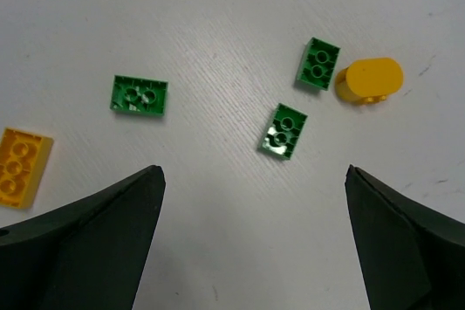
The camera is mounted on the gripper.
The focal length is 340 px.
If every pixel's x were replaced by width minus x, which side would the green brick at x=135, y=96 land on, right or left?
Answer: Right.
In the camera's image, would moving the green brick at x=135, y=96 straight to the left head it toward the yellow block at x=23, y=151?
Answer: Yes.
